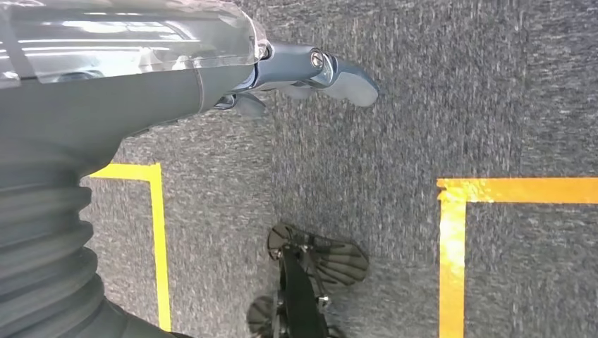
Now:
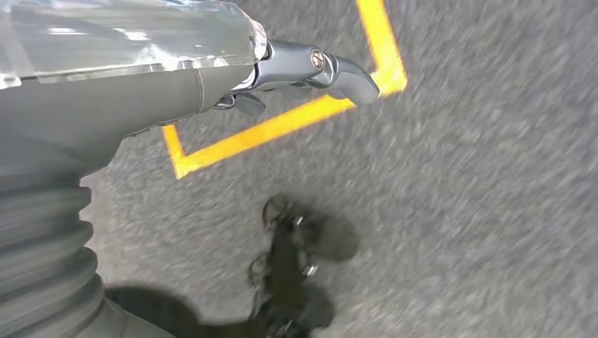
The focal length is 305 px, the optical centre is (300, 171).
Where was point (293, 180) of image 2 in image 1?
[296, 205]
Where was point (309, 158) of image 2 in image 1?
[309, 182]
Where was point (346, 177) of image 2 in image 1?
[350, 196]
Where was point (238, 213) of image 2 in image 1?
[243, 248]
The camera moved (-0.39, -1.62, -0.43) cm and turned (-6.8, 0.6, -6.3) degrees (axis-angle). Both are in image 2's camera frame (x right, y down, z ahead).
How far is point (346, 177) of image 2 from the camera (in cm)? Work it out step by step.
In image 1: (350, 196)
Lens distortion: small
With the camera's turn undone = (350, 196) rotated by (6.8, -0.6, 6.3) degrees = (346, 165)
Disparity in y = 165 - 177 = -12 px
Pixels from centre = 165 - 171 = -6 px
Depth = (focal length × move down - pixels from centre × move ahead) / disparity = (305 × (-1.62) - (-6) × (-0.43)) / (-12) = (-494.1 - 2.58) / (-12) = -496.68 / (-12) = 41.4 cm
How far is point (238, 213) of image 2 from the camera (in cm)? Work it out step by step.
In image 1: (243, 248)
Lens distortion: small
With the camera's turn undone = (243, 248) rotated by (6.8, -0.6, 6.3) degrees = (235, 204)
Disparity in y = 204 - 213 = -9 px, too small to triangulate
Depth by eye ≈ 50.0 cm
